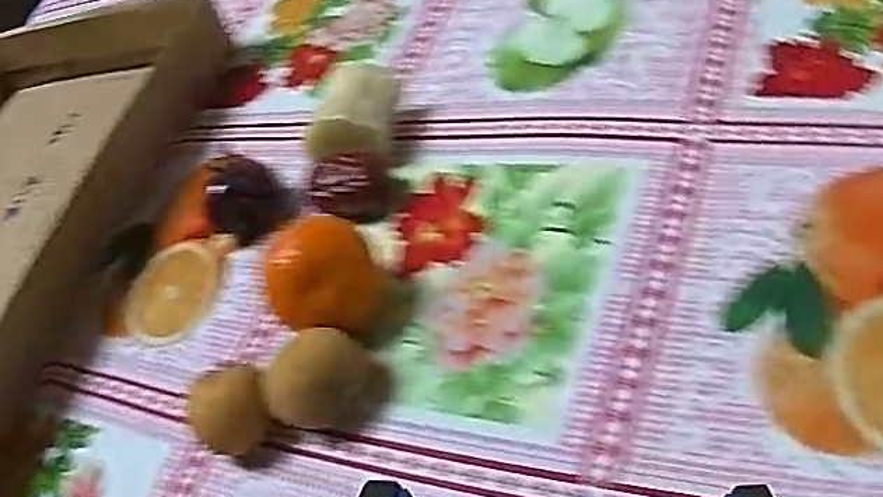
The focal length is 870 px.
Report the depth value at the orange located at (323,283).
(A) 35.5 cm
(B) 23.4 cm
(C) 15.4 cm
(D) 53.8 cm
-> B
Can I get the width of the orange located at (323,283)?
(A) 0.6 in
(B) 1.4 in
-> B
